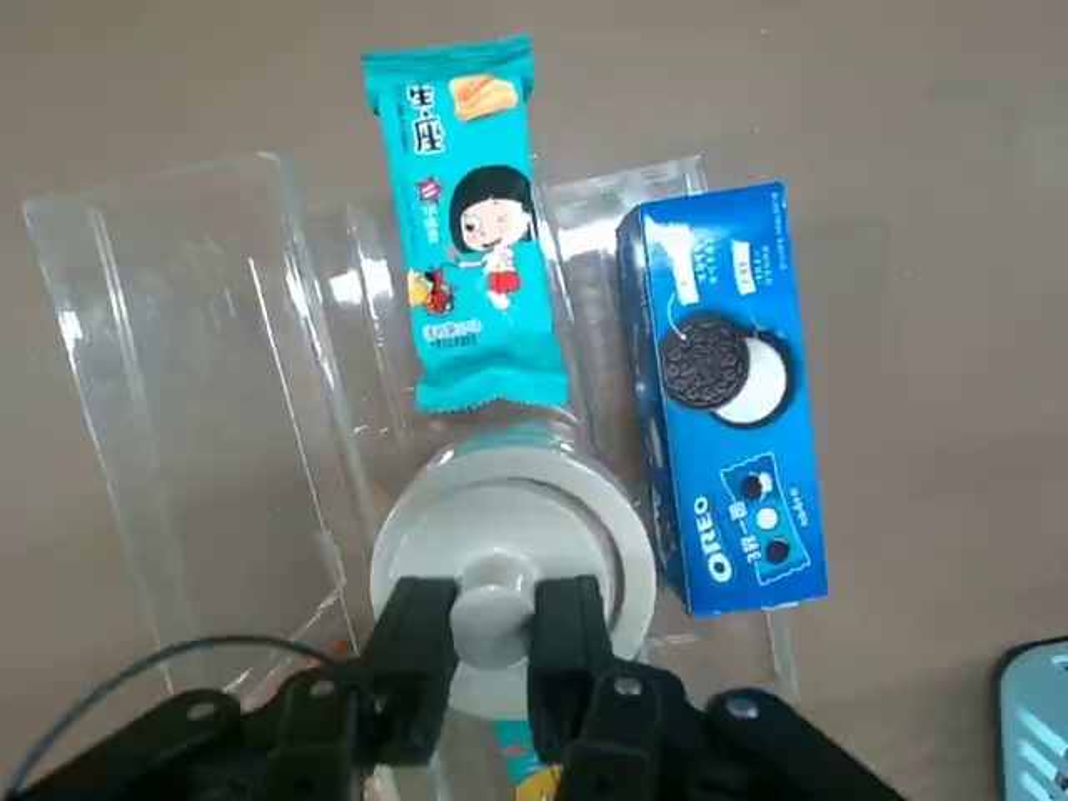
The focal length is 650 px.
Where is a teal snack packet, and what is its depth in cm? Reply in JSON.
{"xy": [451, 104], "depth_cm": 21.0}
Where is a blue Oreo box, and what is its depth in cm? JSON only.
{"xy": [706, 267], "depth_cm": 26.0}
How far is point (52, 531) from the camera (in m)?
0.34
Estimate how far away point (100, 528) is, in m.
0.34
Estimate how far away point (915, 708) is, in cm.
37.7
